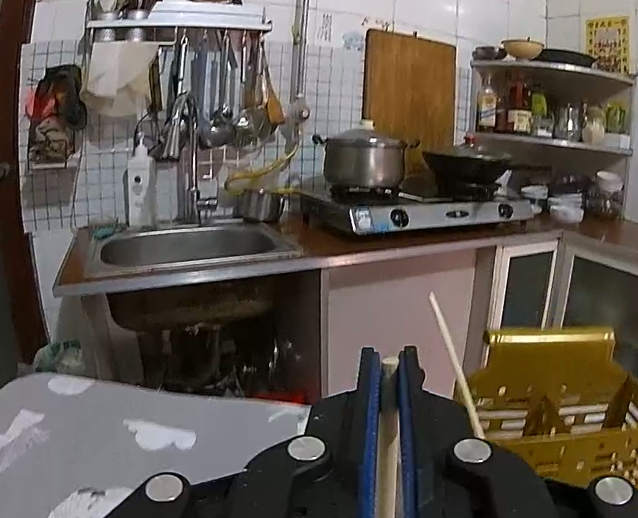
lens-to-point at (x=65, y=204) distance	4.3 ft
the point at (x=606, y=291) camera distance	4.3 ft
the point at (x=126, y=97) range from camera	3.8 ft
the point at (x=254, y=341) camera depth	4.8 ft
the point at (x=465, y=104) depth (from camera)	6.0 ft
